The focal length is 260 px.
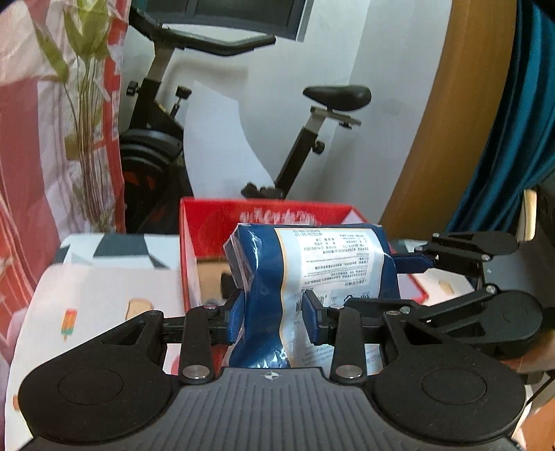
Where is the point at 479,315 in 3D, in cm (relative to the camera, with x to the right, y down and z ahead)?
(11.8, 4.6, 10.8)

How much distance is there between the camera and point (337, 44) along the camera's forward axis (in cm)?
91.7

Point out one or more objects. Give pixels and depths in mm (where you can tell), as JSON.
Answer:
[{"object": "black exercise bike", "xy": [333, 101], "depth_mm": 788}, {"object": "soft blue package", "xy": [312, 274], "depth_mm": 157}, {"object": "teal curtain", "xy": [513, 139]}, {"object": "open red cardboard box", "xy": [208, 222], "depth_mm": 393}]

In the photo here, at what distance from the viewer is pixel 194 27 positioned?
784mm

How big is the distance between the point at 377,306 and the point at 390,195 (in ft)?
2.505

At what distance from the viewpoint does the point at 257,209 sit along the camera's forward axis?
40.6cm

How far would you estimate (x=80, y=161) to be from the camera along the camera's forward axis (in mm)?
434

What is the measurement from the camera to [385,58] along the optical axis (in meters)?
0.780

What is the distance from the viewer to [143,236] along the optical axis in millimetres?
469

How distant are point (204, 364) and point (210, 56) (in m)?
1.136

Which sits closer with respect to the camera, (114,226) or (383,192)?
(114,226)

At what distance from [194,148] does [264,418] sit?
854 millimetres

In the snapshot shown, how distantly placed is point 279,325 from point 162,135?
817 mm

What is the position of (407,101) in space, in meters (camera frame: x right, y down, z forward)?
(0.451, -0.446, 0.705)

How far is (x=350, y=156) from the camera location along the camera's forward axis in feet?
3.499

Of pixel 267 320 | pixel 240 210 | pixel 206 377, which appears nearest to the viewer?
pixel 206 377

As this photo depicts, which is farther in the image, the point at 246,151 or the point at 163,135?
the point at 246,151

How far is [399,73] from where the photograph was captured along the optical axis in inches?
28.35
